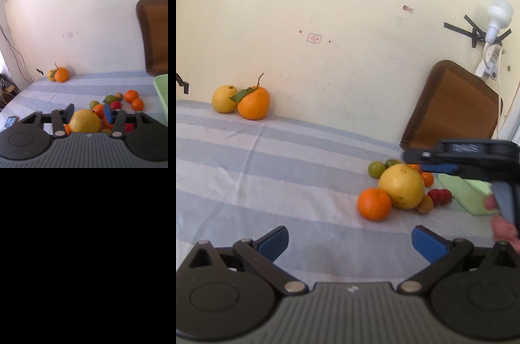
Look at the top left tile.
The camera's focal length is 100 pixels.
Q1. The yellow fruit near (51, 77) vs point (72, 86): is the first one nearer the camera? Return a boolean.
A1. False

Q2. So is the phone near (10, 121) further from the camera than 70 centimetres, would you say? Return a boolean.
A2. False

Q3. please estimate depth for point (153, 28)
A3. Approximately 24.4 centimetres

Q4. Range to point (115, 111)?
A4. Approximately 9.3 centimetres

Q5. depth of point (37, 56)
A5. Approximately 61.0 centimetres

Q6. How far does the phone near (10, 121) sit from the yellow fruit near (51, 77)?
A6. Approximately 32.4 centimetres

